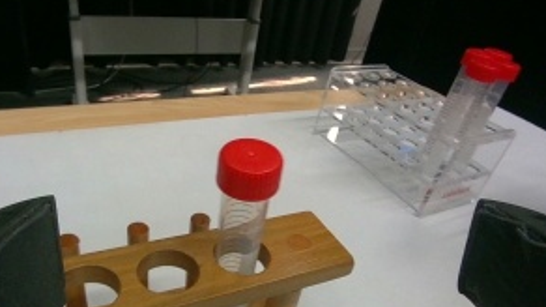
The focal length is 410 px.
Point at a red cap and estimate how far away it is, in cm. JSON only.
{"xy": [251, 160], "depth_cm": 12.6}
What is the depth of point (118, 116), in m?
0.464
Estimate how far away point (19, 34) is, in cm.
140.5
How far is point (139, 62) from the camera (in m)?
2.183
